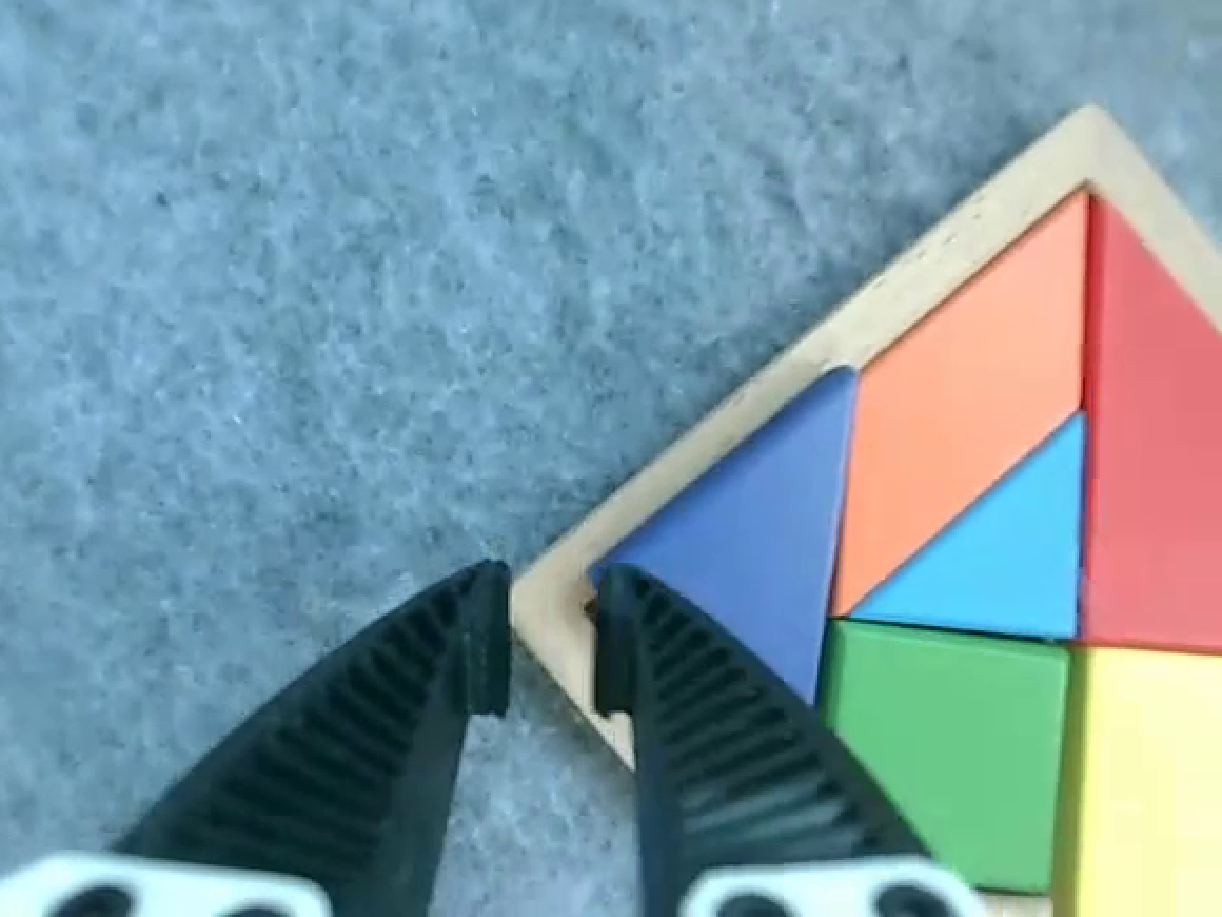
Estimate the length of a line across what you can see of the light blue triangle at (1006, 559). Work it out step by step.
Physical size ~ 2.2 cm
Edges: (965, 512), (1072, 634)
Size in the image = sqrt((1072 - 965)**2 + (634 - 512)**2) = 162 px
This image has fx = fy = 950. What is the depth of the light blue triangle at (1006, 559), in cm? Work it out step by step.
Depth = focal length * physical size / size in the image = 950 * 2.2 / 162 = 12.9 cm
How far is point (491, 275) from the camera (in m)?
0.147
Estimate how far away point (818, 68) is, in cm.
15.3
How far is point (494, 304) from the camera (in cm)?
14.6
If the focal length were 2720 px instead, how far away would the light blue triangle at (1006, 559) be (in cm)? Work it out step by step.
Depth = focal length * physical size / size in the image = 2720 * 2.2 / 162 = 36.9 cm
